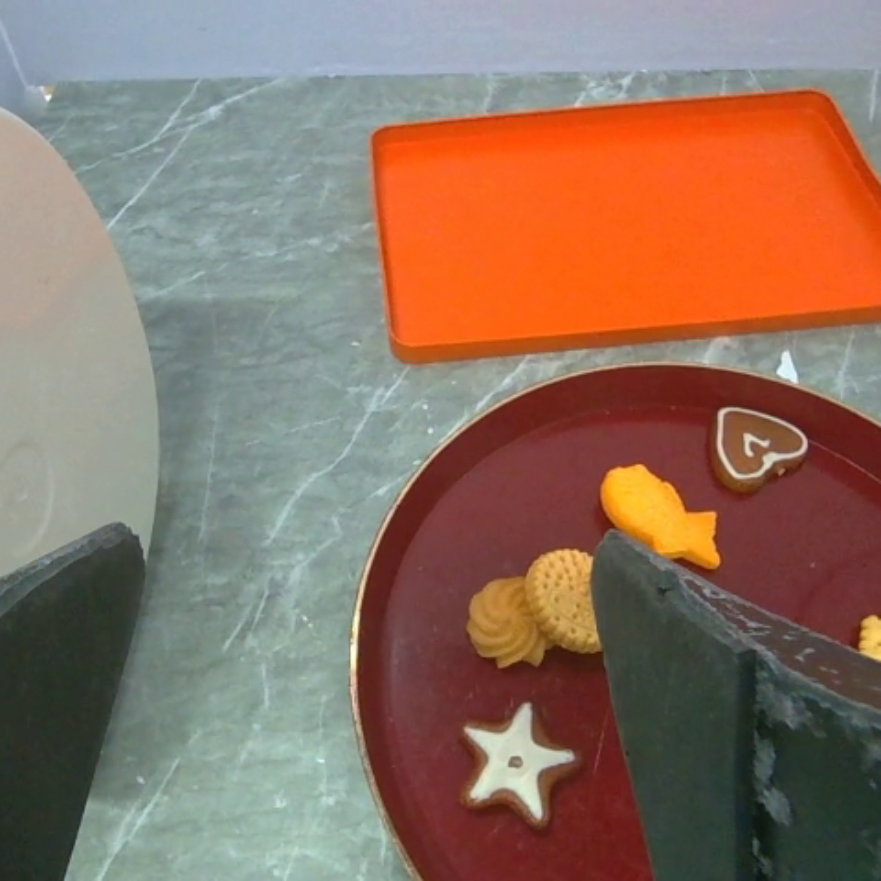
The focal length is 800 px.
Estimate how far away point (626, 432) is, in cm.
41.4
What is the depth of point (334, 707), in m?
0.346
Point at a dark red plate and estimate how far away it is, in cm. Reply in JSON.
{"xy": [865, 536], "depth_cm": 37.5}
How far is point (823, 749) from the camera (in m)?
0.068
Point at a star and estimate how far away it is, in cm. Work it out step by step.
Pixel: (525, 762)
Opposite edges: (467, 745), (565, 775)
Apparent span = √((565 - 467)² + (775 - 745)²) = 102 px
Physical span ≈ 4.0 cm
Depth = focal length · physical span / apparent span = 800 · 4.0 / 102 = 31.4 cm
